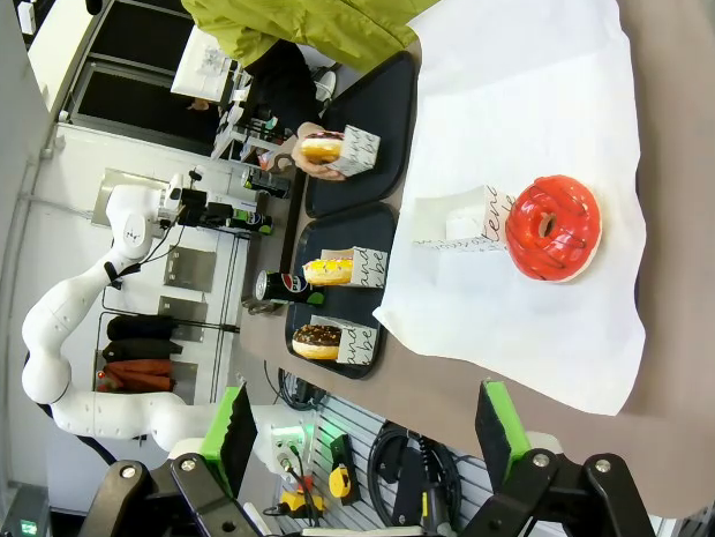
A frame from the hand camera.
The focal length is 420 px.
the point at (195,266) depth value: 143 in.
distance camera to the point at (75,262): 123 in.
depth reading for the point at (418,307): 19 in.
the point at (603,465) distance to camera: 4 in.
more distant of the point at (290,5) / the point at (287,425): The point at (287,425).
